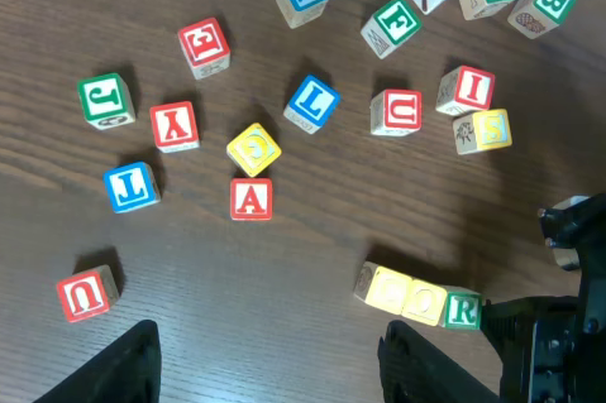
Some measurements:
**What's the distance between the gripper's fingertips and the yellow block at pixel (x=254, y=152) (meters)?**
About 0.220 meters.

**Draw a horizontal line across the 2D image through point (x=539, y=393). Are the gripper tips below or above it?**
Above.

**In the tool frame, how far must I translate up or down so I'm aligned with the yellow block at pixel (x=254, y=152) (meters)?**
Down: 0.031 meters.

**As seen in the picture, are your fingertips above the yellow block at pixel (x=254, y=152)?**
No.

